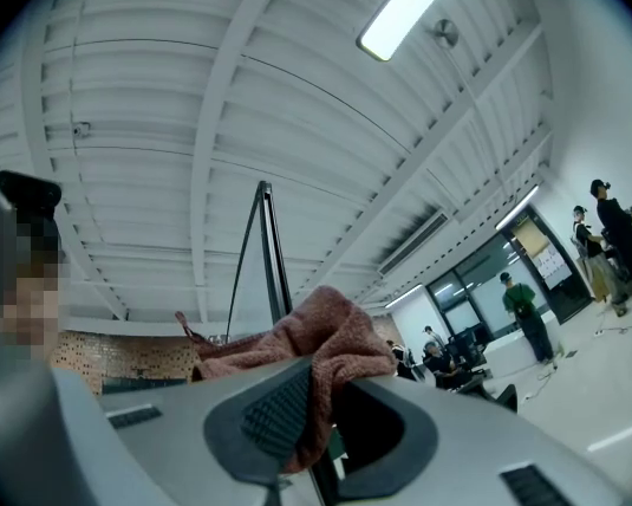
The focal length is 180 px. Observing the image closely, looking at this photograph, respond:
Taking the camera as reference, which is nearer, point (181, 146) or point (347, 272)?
point (181, 146)

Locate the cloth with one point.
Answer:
(316, 325)

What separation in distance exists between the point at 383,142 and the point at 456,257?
396.4 centimetres

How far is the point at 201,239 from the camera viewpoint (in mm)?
1591

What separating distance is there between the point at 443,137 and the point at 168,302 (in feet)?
13.334

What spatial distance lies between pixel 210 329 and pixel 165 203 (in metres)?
2.385

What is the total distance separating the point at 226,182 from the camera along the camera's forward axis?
1.358 metres

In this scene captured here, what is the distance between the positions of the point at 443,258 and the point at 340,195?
3.903 m

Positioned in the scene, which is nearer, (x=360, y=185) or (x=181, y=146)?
(x=181, y=146)

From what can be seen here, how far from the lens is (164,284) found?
2016 millimetres

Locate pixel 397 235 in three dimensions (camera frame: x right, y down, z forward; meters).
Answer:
(1.281, -0.286, 2.655)

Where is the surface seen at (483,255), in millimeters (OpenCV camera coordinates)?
(4084, -22, 3350)

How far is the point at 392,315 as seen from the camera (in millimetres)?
5059

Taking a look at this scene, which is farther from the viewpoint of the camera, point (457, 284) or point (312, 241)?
point (457, 284)

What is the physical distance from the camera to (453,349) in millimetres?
2731

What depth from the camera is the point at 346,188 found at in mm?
1745

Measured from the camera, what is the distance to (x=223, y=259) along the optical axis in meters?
2.041

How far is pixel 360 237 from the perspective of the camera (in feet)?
6.893
